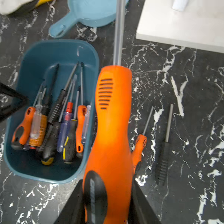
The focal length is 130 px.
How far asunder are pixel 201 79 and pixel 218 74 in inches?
1.24

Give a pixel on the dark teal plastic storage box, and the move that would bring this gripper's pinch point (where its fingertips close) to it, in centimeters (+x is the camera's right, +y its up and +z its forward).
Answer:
(42, 58), offset (-15.3, 16.3, 18.2)

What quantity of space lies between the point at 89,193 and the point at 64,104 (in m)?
0.243

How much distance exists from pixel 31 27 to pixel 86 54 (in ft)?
0.710

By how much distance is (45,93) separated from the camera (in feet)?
0.961

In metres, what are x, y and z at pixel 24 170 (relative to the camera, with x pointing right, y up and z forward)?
(-0.161, -0.100, 0.224)

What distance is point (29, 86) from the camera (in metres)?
0.264

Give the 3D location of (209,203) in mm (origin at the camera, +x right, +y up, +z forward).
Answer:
(172, -150, 225)

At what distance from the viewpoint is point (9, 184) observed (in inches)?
11.29

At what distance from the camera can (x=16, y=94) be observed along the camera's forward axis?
218 millimetres

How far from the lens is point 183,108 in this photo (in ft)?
0.836

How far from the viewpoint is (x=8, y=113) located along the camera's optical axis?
20.3 cm

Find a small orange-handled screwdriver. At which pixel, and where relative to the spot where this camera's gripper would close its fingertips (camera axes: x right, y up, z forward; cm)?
[140,143], offset (5.6, -0.4, 14.6)

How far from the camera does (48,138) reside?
260 mm

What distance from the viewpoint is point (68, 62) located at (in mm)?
305

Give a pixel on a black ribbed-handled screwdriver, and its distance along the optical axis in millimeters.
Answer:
[163,160], 231 millimeters

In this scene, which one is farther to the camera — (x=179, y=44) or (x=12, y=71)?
(x=12, y=71)

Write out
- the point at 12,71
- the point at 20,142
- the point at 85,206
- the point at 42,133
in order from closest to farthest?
the point at 85,206 → the point at 20,142 → the point at 42,133 → the point at 12,71

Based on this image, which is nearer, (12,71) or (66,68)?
(66,68)

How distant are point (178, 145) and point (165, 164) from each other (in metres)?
0.044
